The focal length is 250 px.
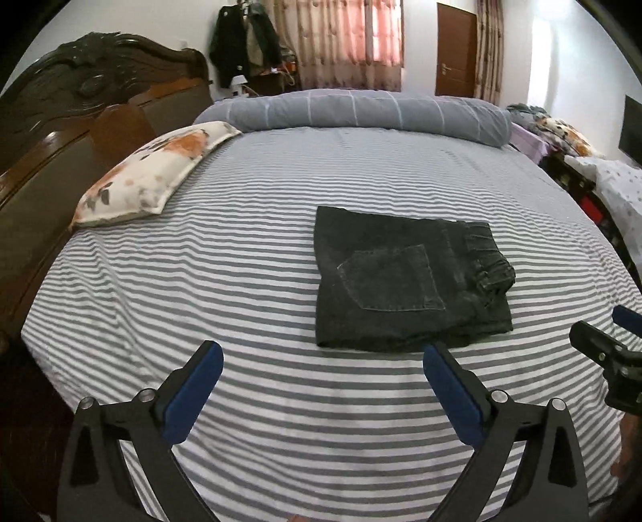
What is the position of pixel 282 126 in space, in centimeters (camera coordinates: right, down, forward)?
(-16.9, -60.9, 91.0)

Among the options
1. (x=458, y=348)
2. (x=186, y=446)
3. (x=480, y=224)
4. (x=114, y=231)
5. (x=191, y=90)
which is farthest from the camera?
(x=191, y=90)

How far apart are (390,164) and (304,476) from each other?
68.1cm

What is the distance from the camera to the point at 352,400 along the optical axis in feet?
0.75

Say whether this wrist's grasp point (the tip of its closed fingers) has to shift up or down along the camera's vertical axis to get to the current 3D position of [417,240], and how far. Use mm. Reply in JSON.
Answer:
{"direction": "up", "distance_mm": 79}

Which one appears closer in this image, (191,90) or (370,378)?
(370,378)

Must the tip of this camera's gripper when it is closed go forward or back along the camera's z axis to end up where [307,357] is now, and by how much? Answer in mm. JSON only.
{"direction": "forward", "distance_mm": 134}

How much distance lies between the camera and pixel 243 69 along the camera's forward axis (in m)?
1.55

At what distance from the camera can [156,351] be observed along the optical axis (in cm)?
26.4

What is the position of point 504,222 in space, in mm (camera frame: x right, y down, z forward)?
(406, -107, 435)

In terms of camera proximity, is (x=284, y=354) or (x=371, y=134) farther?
(x=371, y=134)

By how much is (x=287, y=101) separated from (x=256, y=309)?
0.96m

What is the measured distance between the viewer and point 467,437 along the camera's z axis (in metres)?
0.06

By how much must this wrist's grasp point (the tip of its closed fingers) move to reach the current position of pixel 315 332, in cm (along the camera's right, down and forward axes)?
(-0.7, 3.2, 13.1)

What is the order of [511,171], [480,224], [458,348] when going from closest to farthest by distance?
[458,348], [480,224], [511,171]

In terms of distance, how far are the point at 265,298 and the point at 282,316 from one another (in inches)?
1.49

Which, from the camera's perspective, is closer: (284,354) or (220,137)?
(284,354)

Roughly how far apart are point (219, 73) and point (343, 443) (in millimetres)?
2439

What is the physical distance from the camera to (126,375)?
0.23 meters

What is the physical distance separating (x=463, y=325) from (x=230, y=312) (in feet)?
0.97

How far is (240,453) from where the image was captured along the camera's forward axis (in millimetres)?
178

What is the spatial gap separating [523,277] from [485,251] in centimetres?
12.9

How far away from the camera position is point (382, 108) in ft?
2.79

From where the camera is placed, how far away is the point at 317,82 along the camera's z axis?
8.530ft

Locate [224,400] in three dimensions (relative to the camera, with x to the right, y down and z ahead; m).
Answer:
(-0.106, 0.142, 0.227)

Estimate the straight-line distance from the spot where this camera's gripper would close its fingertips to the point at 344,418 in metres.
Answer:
0.14

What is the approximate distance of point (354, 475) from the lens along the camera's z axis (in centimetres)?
17.5
